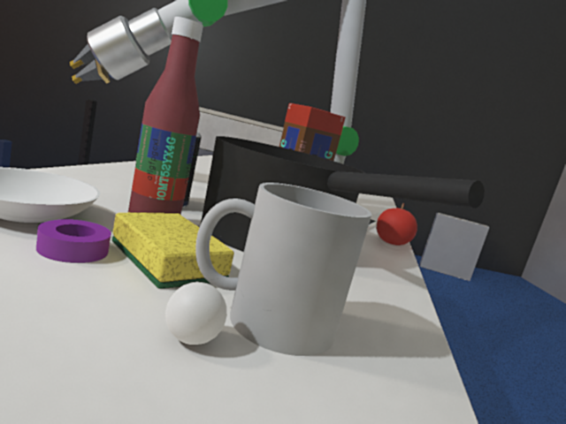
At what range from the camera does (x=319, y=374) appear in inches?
10.65

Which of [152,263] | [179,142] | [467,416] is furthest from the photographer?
[179,142]

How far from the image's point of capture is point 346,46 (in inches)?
29.90

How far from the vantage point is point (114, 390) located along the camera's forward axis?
212mm

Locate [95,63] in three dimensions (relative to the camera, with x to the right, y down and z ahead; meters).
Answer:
(-0.285, -0.227, 0.619)

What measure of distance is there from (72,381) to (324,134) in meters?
0.53

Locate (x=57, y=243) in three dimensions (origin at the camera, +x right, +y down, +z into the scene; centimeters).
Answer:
(-18.5, 2.6, 33.3)

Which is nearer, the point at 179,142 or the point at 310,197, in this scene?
the point at 310,197

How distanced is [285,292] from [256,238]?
4.3 centimetres

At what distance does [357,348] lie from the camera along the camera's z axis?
0.32 meters

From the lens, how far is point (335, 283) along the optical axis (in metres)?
0.28

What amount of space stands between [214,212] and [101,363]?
0.12 meters

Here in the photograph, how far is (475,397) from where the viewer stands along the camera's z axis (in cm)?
158.7

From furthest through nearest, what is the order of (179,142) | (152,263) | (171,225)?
1. (179,142)
2. (171,225)
3. (152,263)

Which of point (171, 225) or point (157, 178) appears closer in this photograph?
point (171, 225)

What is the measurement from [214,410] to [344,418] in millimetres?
75

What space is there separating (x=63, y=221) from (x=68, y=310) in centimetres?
13.1

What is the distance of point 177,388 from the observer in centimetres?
22.5

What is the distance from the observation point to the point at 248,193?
0.46 meters

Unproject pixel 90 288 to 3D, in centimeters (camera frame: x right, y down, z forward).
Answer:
(-14.5, 5.8, 30.7)

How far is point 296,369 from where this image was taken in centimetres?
26.9

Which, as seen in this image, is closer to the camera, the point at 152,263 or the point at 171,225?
the point at 152,263

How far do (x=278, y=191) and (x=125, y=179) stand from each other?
0.43m
